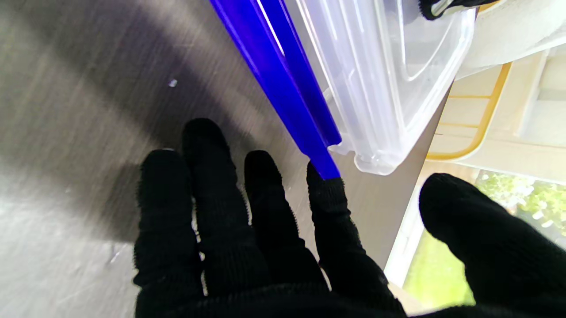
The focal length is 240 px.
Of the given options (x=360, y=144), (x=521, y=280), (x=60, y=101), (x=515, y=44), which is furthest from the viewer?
(x=515, y=44)

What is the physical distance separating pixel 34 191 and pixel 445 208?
0.488ft

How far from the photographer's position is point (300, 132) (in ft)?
0.332

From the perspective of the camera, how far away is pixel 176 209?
0.283ft

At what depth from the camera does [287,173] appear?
0.594 ft

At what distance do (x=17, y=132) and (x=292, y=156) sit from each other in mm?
138

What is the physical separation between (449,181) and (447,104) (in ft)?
1.257

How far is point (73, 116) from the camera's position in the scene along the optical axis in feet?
0.290

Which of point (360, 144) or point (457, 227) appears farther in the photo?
point (360, 144)

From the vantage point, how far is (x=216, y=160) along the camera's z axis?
0.324 ft

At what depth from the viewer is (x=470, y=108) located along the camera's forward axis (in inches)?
14.62

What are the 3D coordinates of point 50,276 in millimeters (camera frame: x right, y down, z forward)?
(-95, 48, 95)

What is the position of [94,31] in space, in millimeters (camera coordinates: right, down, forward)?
(-71, -46, 87)

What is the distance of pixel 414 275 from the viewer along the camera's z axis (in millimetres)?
367

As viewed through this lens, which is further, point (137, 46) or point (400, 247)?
point (400, 247)

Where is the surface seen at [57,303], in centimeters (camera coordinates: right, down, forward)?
(-9.6, 6.1, 9.8)

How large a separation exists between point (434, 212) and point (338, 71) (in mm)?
65

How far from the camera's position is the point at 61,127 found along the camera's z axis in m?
0.087

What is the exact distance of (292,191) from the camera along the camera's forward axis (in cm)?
19.0

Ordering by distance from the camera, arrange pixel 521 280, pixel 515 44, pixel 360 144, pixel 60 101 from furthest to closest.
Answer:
pixel 515 44
pixel 360 144
pixel 60 101
pixel 521 280

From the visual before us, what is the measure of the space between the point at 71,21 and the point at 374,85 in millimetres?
113

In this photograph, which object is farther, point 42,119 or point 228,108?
point 228,108
